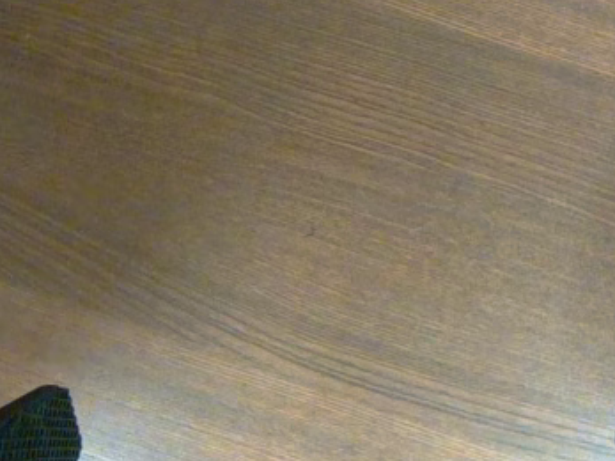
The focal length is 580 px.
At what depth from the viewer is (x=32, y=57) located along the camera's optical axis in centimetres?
45.2

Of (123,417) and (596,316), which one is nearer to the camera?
(596,316)

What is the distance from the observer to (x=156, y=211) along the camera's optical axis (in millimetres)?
436

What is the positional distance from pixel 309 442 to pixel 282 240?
5.73 inches

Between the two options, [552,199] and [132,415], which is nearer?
[552,199]

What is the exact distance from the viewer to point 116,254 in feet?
1.44

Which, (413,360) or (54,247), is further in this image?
(54,247)

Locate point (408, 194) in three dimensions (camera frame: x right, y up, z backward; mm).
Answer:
(74, 26, -413)

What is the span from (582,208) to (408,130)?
0.14 m

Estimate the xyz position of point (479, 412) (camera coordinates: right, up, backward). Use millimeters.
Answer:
(122, -128, -402)

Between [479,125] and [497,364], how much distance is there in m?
0.17

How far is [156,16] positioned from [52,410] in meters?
0.40

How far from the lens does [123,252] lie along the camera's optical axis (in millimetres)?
438

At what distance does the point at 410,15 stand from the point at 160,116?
0.20m

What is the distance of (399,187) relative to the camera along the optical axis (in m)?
0.41

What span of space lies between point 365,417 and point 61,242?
10.21 inches

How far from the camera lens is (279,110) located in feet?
1.40

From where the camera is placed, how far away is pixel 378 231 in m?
0.41

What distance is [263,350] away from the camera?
423mm

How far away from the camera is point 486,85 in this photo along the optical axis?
0.41 meters

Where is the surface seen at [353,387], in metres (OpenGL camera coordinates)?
(0.034, -0.112, -0.414)
